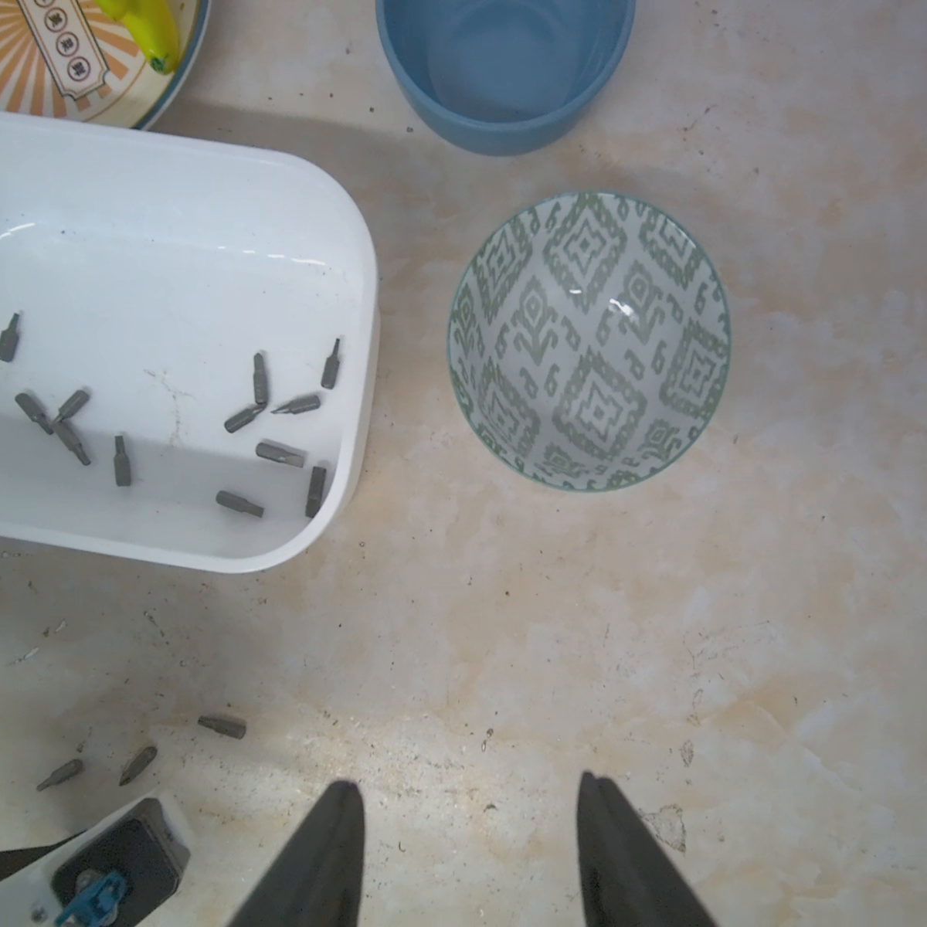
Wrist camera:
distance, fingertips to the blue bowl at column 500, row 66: 31.4 centimeters
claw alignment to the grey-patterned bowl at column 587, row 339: Right by 5.1 centimeters, up by 3.1 centimeters
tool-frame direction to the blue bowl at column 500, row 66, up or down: Up
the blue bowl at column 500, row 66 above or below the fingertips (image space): Above
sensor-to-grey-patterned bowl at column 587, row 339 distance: 26.4 centimeters
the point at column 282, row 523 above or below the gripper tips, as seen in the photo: Above
